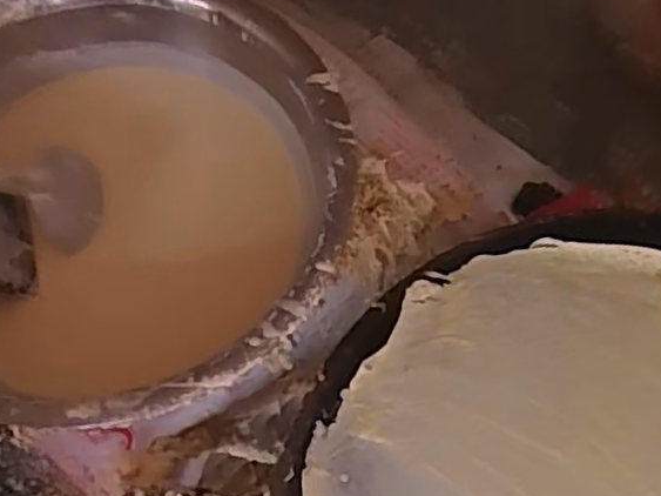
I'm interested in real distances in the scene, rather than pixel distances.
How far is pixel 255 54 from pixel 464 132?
0.921 meters

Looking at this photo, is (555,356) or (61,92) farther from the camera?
(61,92)

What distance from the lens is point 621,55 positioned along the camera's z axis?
174.9 centimetres

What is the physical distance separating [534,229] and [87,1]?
1.670ft

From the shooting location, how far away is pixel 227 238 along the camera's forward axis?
830 millimetres

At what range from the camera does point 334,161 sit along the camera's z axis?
710mm

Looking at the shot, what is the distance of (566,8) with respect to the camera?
183.1 cm

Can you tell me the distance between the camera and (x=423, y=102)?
5.718 feet

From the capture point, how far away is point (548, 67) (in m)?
1.821

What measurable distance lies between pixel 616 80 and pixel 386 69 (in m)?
0.519

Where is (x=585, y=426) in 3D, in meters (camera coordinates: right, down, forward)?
(0.199, 0.139, 0.598)

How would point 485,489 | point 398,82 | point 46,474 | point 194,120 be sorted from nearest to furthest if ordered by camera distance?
point 485,489 < point 194,120 < point 46,474 < point 398,82

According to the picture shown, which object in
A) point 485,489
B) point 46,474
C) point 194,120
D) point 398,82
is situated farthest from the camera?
point 398,82

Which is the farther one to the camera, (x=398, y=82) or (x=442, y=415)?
(x=398, y=82)

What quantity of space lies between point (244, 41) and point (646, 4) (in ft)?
4.113

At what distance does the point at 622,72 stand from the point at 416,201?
1.129 metres

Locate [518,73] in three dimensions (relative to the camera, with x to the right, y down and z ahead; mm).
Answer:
(448, -413, 1843)

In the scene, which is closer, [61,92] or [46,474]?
[61,92]

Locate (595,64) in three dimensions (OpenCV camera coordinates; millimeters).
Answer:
(609, -420, 1777)

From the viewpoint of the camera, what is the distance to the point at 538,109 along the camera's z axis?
178.9cm

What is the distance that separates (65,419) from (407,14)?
60.51 inches

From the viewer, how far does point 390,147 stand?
878 millimetres

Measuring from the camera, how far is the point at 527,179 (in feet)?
5.287
